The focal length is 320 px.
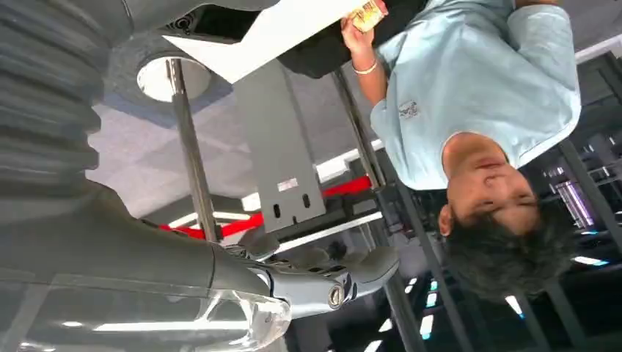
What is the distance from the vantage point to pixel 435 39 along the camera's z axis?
738 millimetres

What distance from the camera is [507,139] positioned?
62.5 cm
